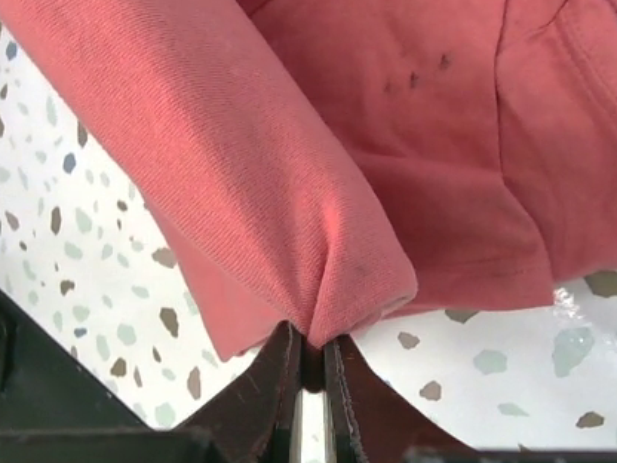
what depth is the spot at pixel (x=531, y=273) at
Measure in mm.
about 206mm
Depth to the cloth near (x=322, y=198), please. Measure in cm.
about 14.0cm
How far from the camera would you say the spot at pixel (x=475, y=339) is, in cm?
about 23.8cm
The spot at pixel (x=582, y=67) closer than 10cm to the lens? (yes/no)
no
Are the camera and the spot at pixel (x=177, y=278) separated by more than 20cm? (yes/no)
yes
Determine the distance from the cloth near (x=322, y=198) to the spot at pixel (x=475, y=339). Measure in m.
about 0.129m
